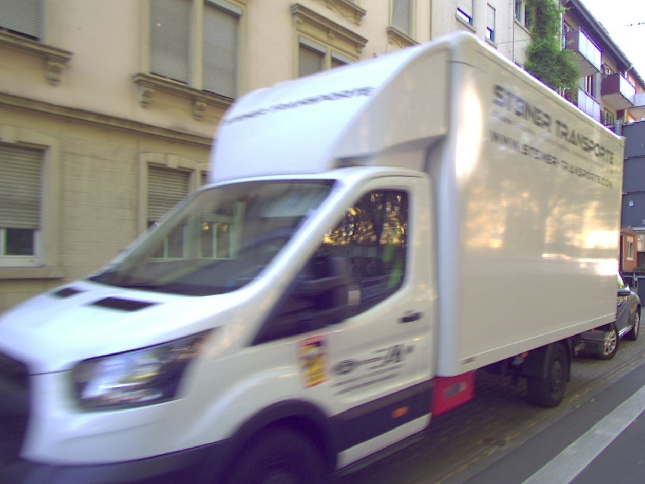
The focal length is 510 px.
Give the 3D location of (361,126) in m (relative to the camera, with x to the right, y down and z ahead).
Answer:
(0.25, -0.70, 3.25)

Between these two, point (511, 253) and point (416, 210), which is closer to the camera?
point (416, 210)

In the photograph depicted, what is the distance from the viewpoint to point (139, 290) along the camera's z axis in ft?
9.34

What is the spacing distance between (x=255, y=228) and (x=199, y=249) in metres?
0.36

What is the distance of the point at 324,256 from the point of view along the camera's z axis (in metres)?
2.83

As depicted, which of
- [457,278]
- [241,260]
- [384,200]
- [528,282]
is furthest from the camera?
[528,282]

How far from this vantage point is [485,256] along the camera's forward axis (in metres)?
3.83

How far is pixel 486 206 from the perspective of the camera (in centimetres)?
381

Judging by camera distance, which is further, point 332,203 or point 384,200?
point 384,200

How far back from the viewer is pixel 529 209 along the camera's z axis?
4.39m

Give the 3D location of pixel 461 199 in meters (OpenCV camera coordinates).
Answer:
(1.00, -0.30, 3.59)

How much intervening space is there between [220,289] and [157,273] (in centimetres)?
69

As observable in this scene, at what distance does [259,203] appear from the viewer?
308 cm

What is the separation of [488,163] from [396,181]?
0.99 metres

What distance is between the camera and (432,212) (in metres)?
3.60

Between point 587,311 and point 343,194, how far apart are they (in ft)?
13.3

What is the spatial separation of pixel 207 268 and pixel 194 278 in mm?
96

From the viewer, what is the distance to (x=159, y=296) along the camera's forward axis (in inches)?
101

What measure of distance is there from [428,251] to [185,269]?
161 centimetres

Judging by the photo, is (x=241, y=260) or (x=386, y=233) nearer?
(x=241, y=260)

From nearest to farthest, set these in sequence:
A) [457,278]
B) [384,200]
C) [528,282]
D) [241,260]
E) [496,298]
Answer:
[241,260]
[384,200]
[457,278]
[496,298]
[528,282]

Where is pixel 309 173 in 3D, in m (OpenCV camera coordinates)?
(-0.08, -0.41, 3.24)

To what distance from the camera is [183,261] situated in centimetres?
309
